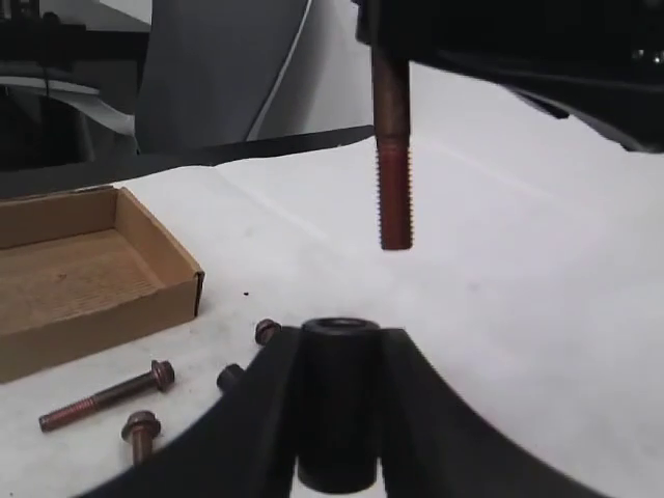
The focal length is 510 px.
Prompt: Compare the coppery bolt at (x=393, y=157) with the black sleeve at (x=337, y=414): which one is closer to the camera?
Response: The black sleeve.

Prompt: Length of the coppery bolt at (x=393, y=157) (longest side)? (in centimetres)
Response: 4.8cm.

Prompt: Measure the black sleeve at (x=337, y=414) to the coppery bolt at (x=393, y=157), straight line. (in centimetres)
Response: 6.2cm.

